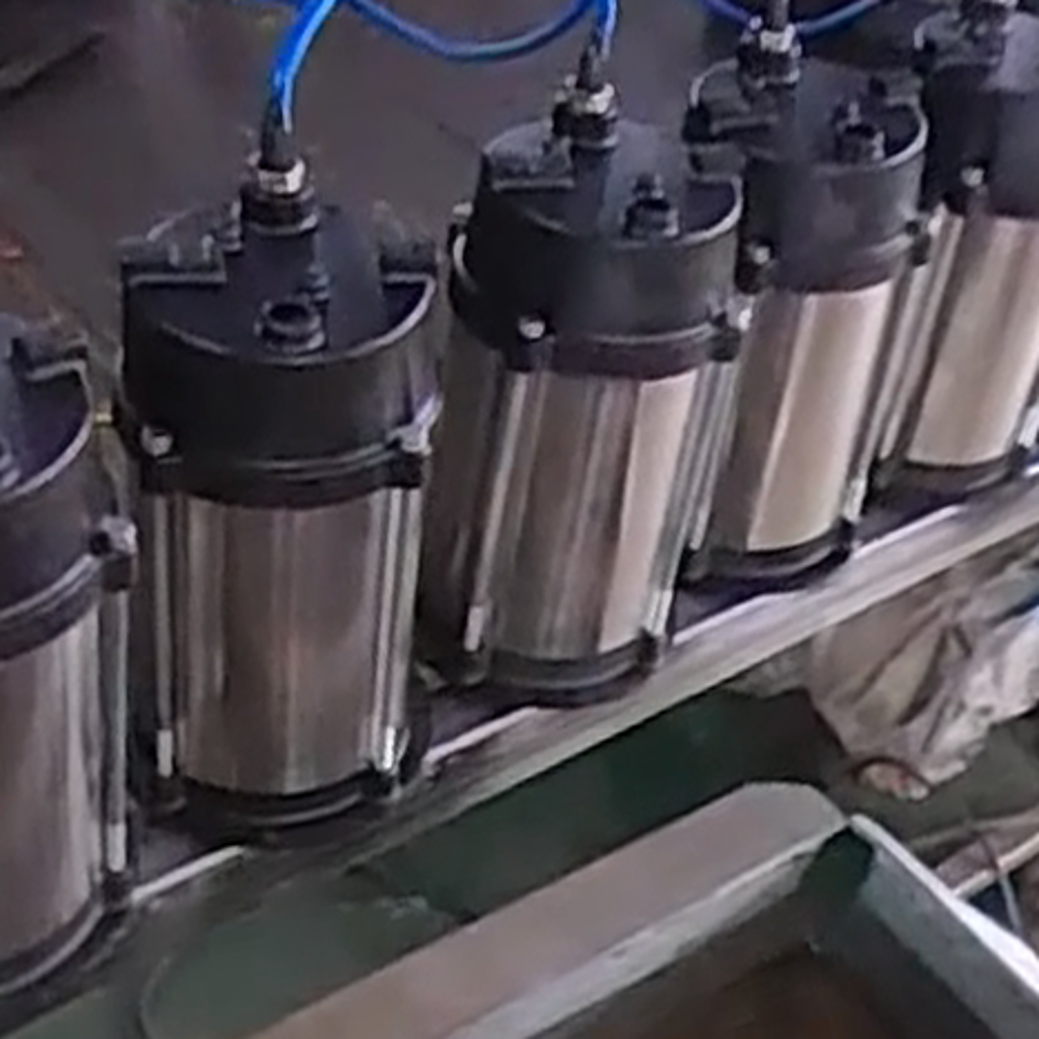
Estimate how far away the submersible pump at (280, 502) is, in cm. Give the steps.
Endpoints: (280, 174), (280, 825)
Actual span ~ 26.2 cm
Span in the image = 825 - 174 = 651 px
Focal length ~ 1780 px
Distance = focal length * actual span / span in the image = 1780 * 26.2 / 651 = 71.6 cm
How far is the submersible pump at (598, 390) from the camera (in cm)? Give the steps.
Endpoints: (609, 85), (556, 694)
Actual span ~ 28.0 cm
Span in the image = sqrt((609 - 556)**2 + (694 - 85)**2) = 611 px
Distance = focal length * actual span / span in the image = 1780 * 28.0 / 611 = 81.6 cm
